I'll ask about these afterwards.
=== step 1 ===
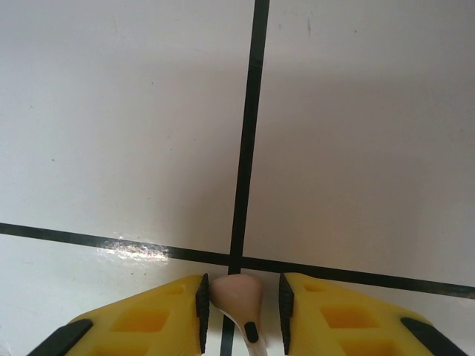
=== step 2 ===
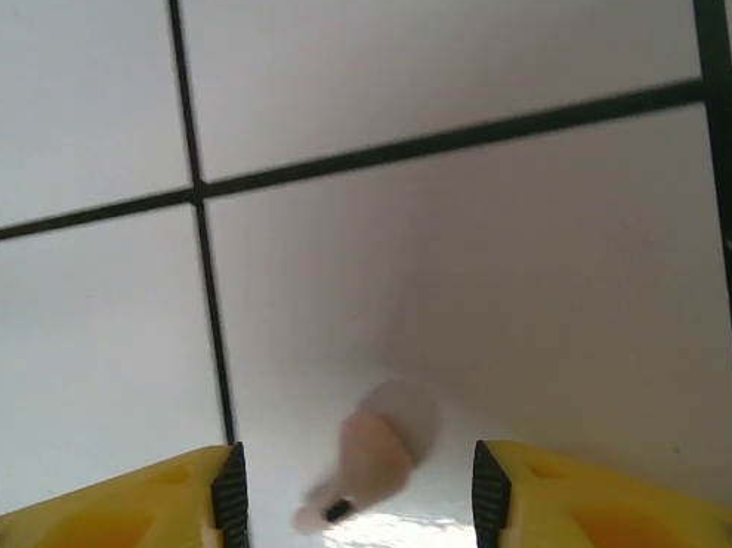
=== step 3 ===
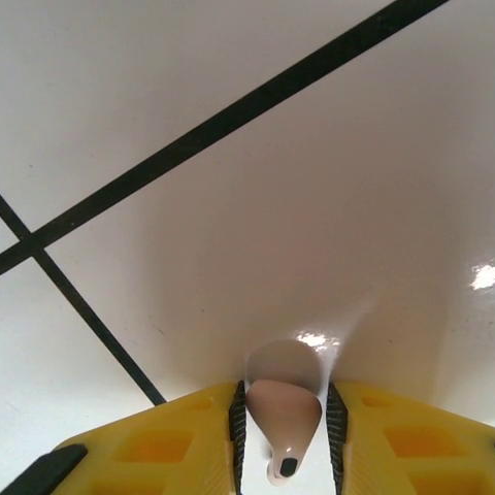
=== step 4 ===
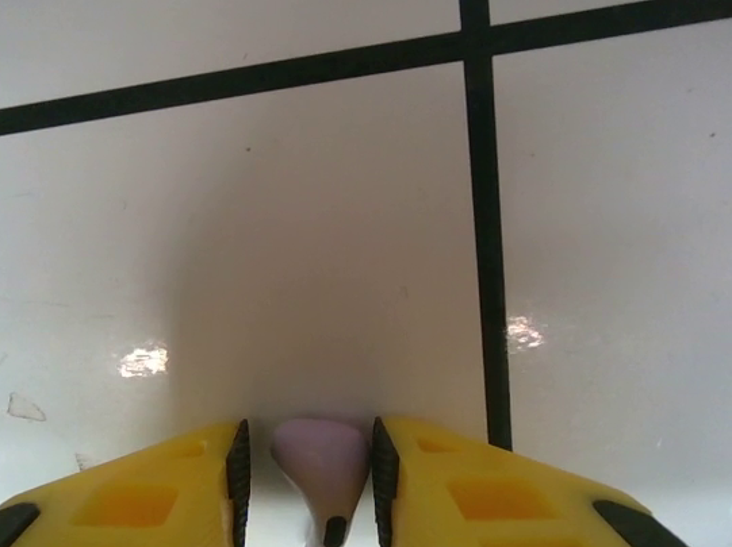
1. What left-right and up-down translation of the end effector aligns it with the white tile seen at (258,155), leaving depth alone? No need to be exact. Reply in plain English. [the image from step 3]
The offset is 0.01 meters left and 0.06 meters up.
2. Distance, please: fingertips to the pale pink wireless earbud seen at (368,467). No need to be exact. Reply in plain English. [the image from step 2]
The pale pink wireless earbud seen at (368,467) is 0.02 meters away.
